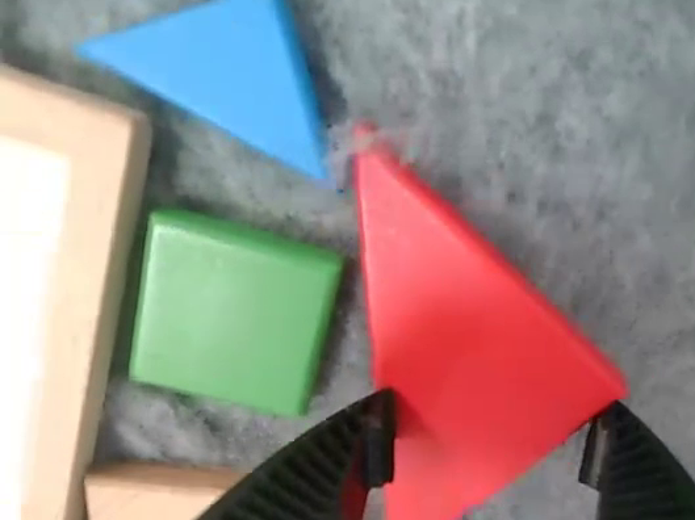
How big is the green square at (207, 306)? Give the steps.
Real size ≈ 3.4 cm
Opposite edges: (141, 291), (325, 334)
Size in the image = √((325 − 141)² + (334 − 291)²) = 189 px
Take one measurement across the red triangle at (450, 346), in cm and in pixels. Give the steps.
Real size ≈ 3.9 cm
Opposite edges: (374, 354), (580, 335)
Size in the image = √((580 − 374)² + (354 − 335)²) = 207 px
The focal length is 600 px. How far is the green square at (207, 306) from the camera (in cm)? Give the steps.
Distance from the camera = focal length × real size / size in the image = 600 × 3.4 / 189 = 10.8 cm
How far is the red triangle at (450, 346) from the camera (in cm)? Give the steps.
Distance from the camera = focal length × real size / size in the image = 600 × 3.9 / 207 = 11.3 cm
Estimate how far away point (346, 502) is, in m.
0.098
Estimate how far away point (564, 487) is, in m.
0.134
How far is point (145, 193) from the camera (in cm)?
11.1
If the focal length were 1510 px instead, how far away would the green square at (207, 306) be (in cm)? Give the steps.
Distance from the camera = focal length × real size / size in the image = 1510 × 3.4 / 189 = 27.2 cm
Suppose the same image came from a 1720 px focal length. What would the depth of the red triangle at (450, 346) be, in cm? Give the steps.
Distance from the camera = focal length × real size / size in the image = 1720 × 3.9 / 207 = 32.4 cm
